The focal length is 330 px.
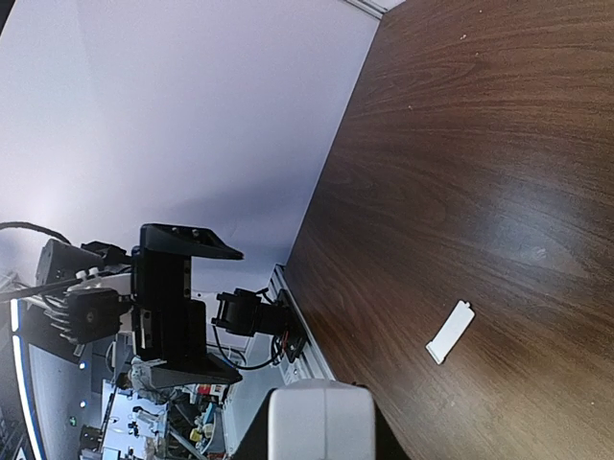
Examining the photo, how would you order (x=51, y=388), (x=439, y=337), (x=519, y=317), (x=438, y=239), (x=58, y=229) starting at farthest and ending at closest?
1. (x=51, y=388)
2. (x=58, y=229)
3. (x=438, y=239)
4. (x=439, y=337)
5. (x=519, y=317)

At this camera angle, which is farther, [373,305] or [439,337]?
[373,305]

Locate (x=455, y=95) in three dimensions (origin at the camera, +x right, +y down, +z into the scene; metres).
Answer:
(0.186, -0.172, 0.369)

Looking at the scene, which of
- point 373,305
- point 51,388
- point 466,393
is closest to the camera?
point 466,393

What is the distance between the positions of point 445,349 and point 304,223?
1.687 feet

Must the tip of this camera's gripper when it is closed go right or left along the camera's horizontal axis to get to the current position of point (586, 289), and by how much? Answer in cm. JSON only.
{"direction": "right", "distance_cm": 19.6}

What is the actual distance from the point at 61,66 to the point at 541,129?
920 mm

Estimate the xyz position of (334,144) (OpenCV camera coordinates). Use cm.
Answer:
(5.2, -19.2, 72.8)

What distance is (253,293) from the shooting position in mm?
617

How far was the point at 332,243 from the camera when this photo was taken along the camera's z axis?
1.915 ft

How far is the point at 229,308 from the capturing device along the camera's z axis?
576 mm

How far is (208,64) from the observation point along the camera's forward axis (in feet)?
2.159

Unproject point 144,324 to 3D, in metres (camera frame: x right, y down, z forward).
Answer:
(-0.143, 0.082, 0.245)

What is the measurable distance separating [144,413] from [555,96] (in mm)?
4436

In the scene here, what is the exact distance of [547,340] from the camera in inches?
7.47

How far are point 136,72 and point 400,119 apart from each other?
58.9 centimetres

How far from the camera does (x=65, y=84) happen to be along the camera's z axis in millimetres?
569

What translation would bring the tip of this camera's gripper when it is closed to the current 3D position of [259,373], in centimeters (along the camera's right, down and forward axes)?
(-12.7, 29.5, 63.2)

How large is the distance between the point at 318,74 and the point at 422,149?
435mm

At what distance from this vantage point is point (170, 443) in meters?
2.881

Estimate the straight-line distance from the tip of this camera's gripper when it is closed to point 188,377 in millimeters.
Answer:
169

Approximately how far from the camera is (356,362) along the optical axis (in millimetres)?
409

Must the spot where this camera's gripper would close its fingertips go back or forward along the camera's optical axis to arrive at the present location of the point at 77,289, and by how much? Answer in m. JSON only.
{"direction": "forward", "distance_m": 0.090}

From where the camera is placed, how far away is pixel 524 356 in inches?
8.02

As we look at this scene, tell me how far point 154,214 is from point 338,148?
0.458 meters

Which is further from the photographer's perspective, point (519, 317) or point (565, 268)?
point (519, 317)

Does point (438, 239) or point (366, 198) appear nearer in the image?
point (438, 239)
